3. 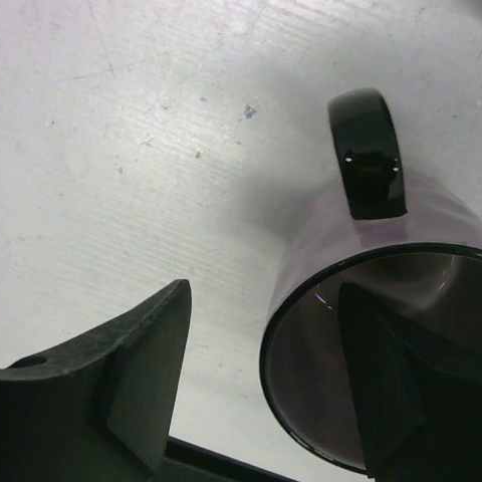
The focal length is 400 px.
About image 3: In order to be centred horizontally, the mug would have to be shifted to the left.
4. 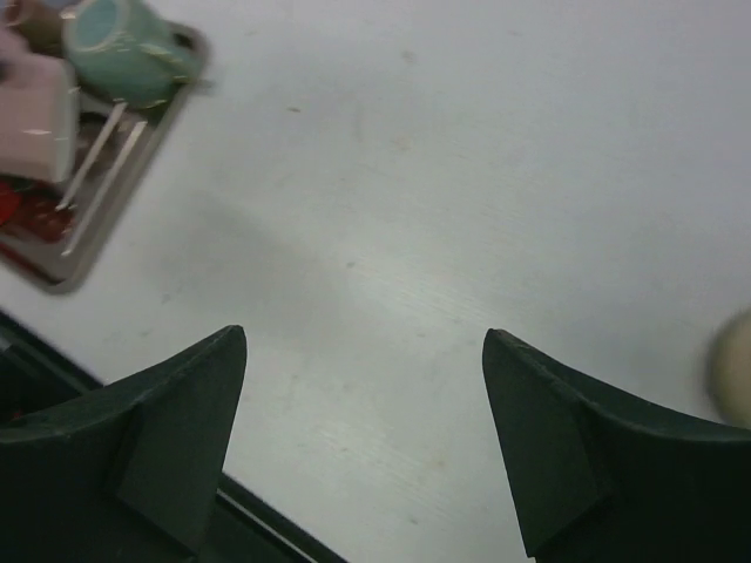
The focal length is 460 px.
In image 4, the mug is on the left.
